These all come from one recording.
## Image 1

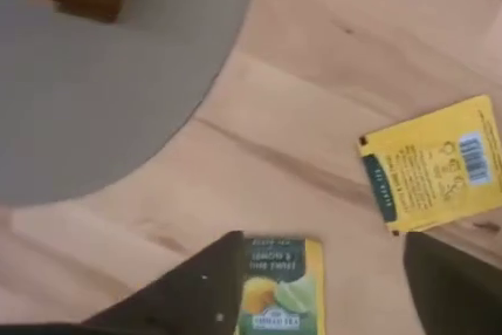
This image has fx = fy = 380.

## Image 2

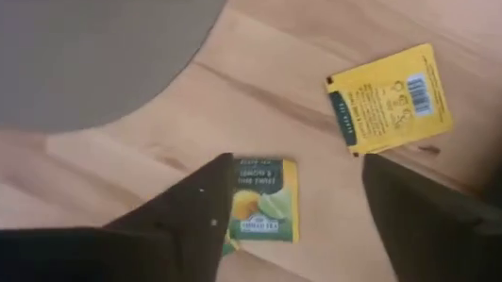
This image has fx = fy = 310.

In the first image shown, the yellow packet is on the right.
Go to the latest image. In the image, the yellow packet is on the right.
